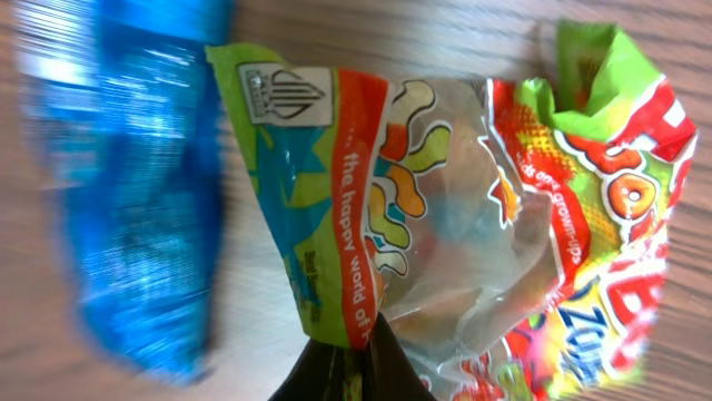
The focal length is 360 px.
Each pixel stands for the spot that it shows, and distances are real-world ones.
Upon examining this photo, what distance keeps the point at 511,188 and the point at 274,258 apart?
0.313ft

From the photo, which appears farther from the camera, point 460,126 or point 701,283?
point 701,283

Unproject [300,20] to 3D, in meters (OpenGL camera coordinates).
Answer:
(-0.017, 0.058, -0.117)

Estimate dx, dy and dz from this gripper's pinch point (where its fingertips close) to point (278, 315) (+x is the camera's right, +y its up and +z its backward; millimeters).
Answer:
(-33, -18, -67)

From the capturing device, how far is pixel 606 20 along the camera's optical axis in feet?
0.37

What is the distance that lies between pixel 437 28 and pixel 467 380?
12.4 cm

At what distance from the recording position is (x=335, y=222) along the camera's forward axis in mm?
70

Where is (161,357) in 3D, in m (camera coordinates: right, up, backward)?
(-0.074, -0.062, -0.140)

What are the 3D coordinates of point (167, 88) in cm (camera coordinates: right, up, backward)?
(-5.3, 3.2, -10.3)

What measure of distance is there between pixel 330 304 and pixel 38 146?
14.0 cm

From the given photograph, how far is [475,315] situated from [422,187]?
51 mm

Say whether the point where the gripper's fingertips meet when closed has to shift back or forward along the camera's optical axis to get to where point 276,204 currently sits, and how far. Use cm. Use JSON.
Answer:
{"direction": "back", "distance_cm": 2.6}

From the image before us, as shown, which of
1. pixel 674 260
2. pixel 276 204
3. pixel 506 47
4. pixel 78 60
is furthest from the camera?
pixel 674 260

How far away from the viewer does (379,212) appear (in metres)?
0.12

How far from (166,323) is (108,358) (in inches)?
3.11

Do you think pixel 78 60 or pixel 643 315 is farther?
pixel 643 315

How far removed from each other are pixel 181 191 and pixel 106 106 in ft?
0.11

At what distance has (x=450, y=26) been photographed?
116 mm

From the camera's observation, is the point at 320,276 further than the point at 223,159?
No

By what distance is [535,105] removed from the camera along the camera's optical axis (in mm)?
111

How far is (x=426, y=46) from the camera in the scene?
118mm

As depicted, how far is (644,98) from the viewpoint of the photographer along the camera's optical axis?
10.6 centimetres

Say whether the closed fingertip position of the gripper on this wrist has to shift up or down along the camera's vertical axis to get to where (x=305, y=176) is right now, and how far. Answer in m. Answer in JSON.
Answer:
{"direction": "up", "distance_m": 0.039}

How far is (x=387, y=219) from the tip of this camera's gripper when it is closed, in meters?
0.04

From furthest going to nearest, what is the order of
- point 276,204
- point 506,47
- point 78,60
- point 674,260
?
1. point 674,260
2. point 506,47
3. point 78,60
4. point 276,204

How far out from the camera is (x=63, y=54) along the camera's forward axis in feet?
0.31

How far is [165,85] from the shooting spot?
102 millimetres
